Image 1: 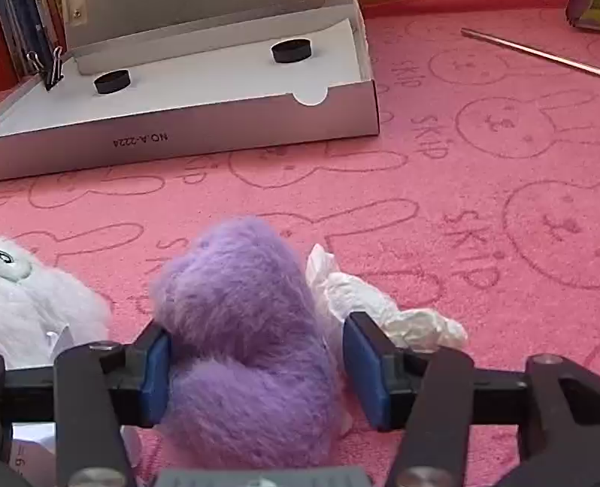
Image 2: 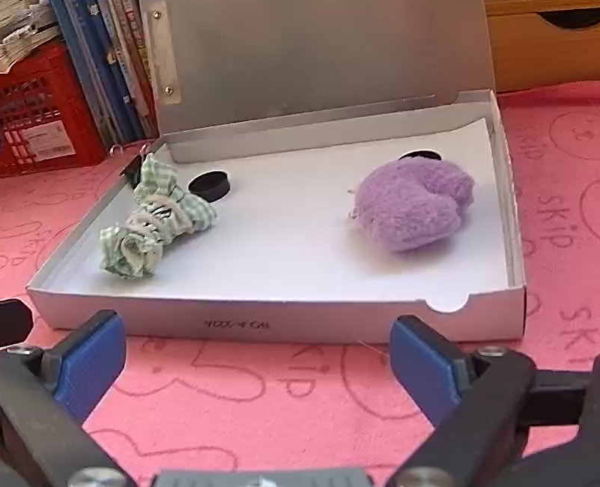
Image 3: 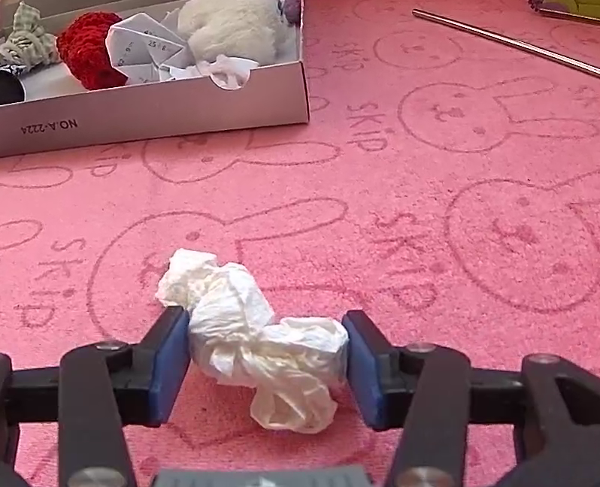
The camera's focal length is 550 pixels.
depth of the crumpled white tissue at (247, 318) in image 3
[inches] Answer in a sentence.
From the look of it, the crumpled white tissue at (247, 318) in image 3 is 5.3 in from the camera.
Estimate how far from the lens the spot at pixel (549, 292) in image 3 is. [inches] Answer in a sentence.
The z-distance from the camera to the spot at pixel (549, 292) in image 3 is 7.1 in.
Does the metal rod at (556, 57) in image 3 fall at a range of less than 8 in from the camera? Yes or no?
no
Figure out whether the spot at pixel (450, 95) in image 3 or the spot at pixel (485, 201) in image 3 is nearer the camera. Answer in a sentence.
Measured from the camera, the closer of the spot at pixel (485, 201) in image 3 and the spot at pixel (450, 95) in image 3 is the spot at pixel (485, 201) in image 3.
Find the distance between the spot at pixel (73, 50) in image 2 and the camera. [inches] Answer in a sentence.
In camera coordinates, the spot at pixel (73, 50) in image 2 has a depth of 20.3 in.
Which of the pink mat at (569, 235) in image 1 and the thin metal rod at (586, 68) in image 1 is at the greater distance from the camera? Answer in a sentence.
Depth comparison of the pink mat at (569, 235) in image 1 and the thin metal rod at (586, 68) in image 1: the farther is the thin metal rod.
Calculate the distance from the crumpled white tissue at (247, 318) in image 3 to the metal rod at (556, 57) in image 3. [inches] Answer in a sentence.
distance from the crumpled white tissue at (247, 318) in image 3 to the metal rod at (556, 57) in image 3 is roughly 11.7 in
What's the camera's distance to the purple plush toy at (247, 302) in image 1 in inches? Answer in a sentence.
From where the picture was taken, the purple plush toy at (247, 302) in image 1 is about 4.8 in away.
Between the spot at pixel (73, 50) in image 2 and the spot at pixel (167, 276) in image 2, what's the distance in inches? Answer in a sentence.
The vector from the spot at pixel (73, 50) in image 2 to the spot at pixel (167, 276) in image 2 has a length of 11.8 in.
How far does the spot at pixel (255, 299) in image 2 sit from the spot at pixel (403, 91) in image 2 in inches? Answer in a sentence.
Going straight from the spot at pixel (403, 91) in image 2 to the spot at pixel (255, 299) in image 2 covers 9.7 in.
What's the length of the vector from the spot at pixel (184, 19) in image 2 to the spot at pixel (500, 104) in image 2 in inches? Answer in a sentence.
A string stretched from the spot at pixel (184, 19) in image 2 to the spot at pixel (500, 104) in image 2 would measure 11.7 in.
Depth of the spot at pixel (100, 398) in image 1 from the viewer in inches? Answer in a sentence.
Relative to the camera, the spot at pixel (100, 398) in image 1 sits at a depth of 3.1 in.
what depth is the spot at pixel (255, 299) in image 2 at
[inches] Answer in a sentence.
Relative to the camera, the spot at pixel (255, 299) in image 2 sits at a depth of 11.0 in.
